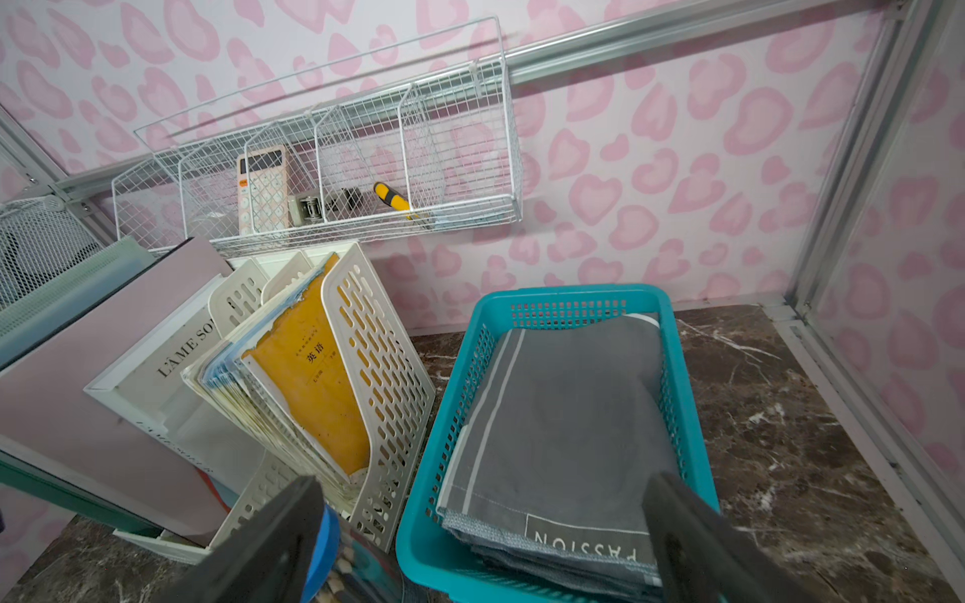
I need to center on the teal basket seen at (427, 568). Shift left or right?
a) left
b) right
a
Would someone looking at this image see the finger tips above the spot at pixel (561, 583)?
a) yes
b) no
a
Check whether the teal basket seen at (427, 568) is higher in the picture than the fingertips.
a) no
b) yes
a
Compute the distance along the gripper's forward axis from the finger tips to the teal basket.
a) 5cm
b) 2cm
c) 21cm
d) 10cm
d
